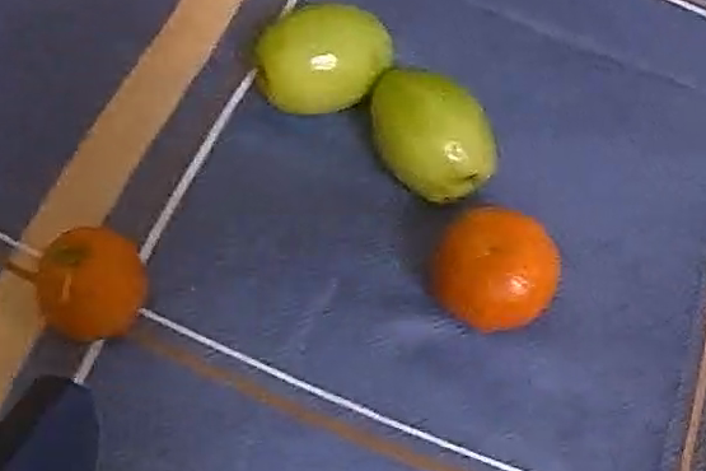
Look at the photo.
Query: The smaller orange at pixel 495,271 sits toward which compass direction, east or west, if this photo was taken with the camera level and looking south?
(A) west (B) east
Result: (A)
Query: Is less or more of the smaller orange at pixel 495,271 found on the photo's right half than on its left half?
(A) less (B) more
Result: (B)
